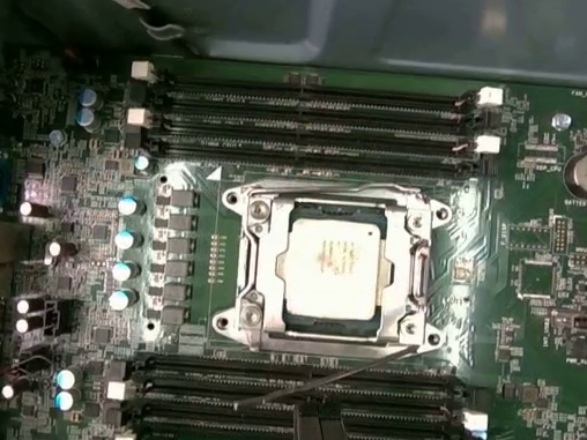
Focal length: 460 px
the spot at pixel column 385, row 396 camera depth	19.9 centimetres.
measured depth of the cpu cover at column 420, row 253	20.1 centimetres.
distance from camera to the thin locking lever at column 331, row 378	19.9 centimetres.
the spot at pixel column 146, row 204 camera range	20.5 centimetres.
the spot at pixel column 140, row 141 camera distance	18.7 centimetres.
the spot at pixel column 253, row 240 depth value	20.0 centimetres.
